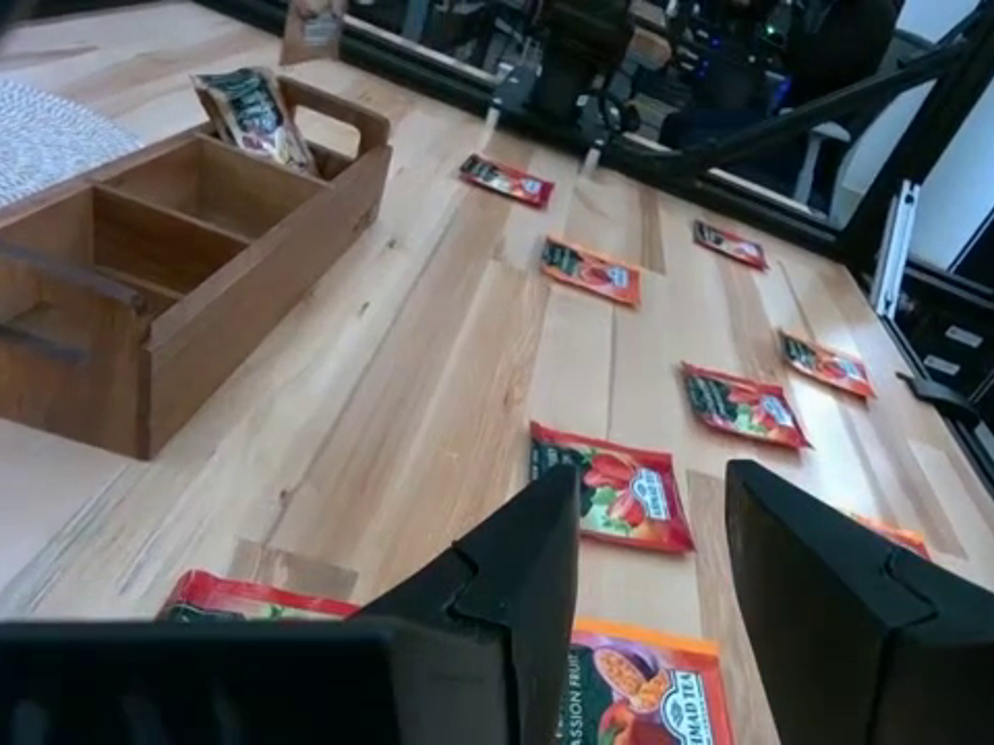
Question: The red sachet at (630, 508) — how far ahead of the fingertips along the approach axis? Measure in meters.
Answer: 0.168 meters

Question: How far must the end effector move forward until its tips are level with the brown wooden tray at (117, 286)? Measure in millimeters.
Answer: 100 millimeters

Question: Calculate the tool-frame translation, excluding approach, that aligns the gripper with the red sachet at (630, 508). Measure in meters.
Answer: 0.005 meters right, 0.102 meters down

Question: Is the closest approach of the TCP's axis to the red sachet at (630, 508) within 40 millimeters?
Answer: no

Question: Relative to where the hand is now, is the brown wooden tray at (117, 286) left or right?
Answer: left

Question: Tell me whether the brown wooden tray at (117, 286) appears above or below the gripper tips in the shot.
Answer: above

